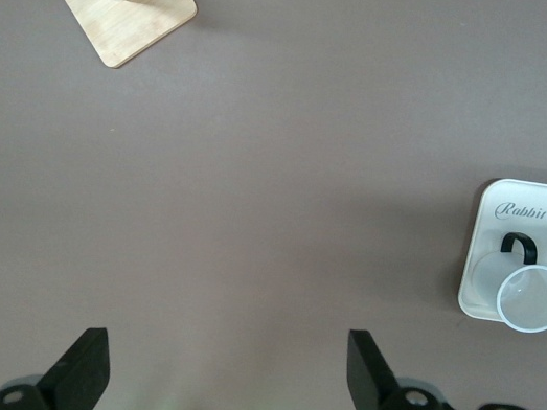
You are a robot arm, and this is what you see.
Tell me the distance from the viewpoint to the cup at (533, 296). In inches, please.
approx. 23.5 inches

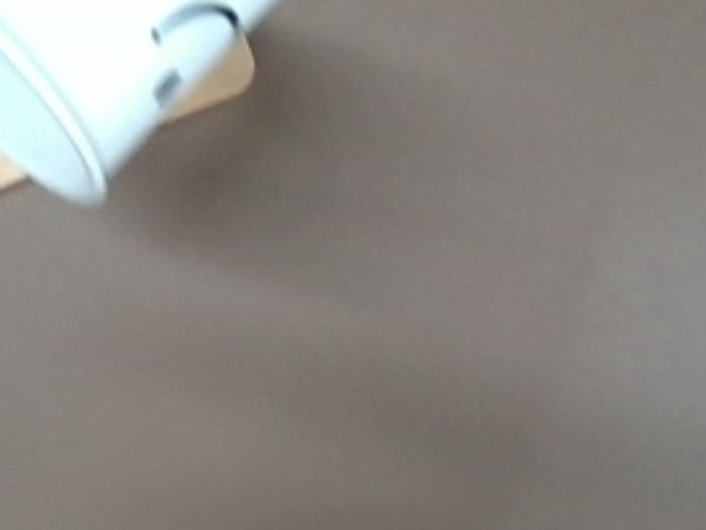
Tell me the distance from the viewpoint to the point at (304, 371). In inches, please.
approx. 21.4 inches

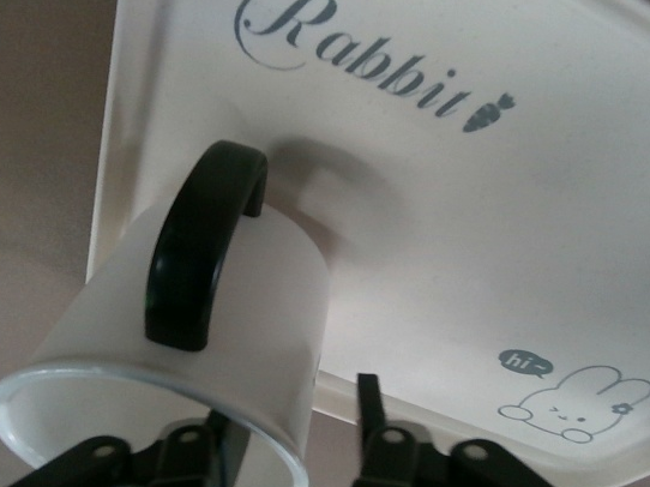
Tell me the distance from the viewpoint to the black handle at (202, 344). In inches, please.
approx. 4.6 inches

